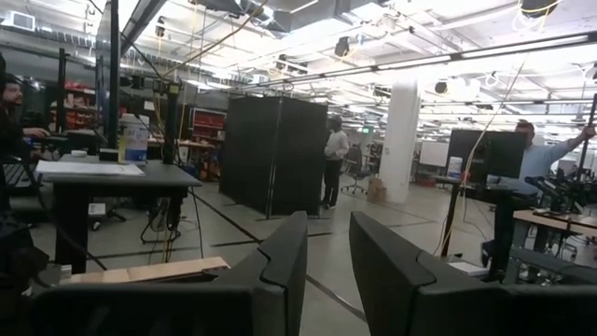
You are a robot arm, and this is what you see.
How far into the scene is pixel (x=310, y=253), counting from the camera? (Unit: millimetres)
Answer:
3159 millimetres.
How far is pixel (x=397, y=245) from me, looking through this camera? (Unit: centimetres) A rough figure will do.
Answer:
8 centimetres.
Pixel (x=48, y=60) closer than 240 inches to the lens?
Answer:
Yes.
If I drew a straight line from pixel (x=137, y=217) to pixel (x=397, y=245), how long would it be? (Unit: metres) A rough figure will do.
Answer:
3.89 metres.
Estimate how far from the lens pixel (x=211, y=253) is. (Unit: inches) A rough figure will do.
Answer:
111 inches.
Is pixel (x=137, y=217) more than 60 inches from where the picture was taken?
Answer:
Yes.
